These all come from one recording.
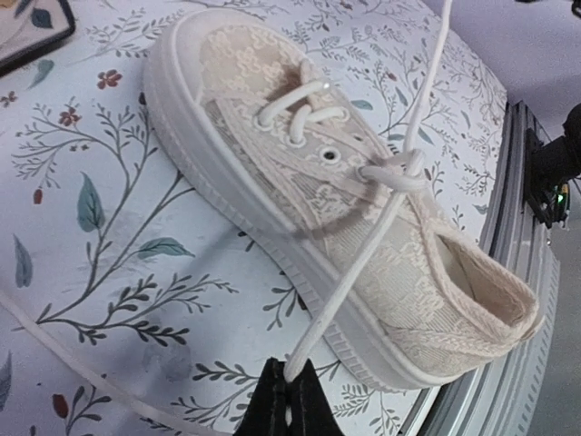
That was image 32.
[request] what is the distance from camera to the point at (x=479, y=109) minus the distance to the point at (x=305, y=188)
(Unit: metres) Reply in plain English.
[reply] Roughly 0.224 m farther from the camera.
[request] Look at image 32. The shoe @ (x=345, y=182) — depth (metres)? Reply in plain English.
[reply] Roughly 0.115 m from the viewpoint.
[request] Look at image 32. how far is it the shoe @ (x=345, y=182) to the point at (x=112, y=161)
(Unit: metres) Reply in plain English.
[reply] About 0.117 m apart.
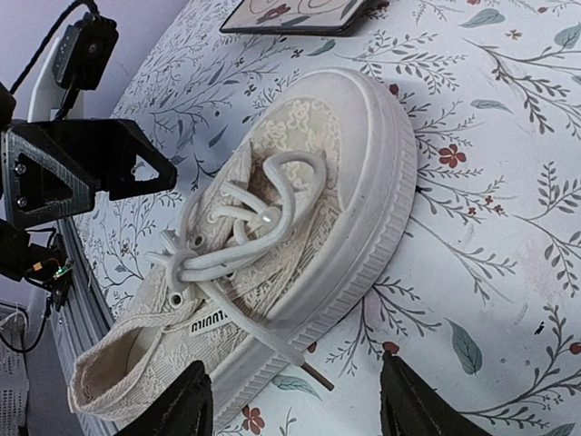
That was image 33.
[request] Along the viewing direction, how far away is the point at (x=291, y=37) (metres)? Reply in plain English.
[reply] 0.265 m.
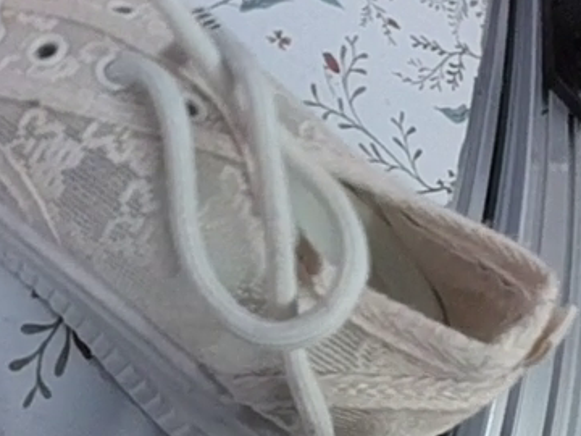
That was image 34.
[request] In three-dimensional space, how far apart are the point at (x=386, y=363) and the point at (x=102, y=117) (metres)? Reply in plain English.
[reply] About 0.069 m apart.
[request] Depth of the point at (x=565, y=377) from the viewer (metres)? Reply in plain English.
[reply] It's about 0.238 m away.
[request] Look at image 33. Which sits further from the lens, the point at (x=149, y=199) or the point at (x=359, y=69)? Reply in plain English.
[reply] The point at (x=149, y=199) is more distant.
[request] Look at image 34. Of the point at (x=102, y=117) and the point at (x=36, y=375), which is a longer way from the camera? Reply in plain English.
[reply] The point at (x=36, y=375) is more distant.
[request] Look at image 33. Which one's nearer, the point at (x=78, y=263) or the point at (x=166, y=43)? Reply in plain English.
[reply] The point at (x=78, y=263), I think.
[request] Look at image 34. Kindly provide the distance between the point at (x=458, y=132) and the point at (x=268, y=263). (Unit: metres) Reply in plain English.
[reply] Somewhere around 0.193 m.
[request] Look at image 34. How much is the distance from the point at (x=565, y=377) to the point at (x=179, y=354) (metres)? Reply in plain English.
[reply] Around 0.210 m.
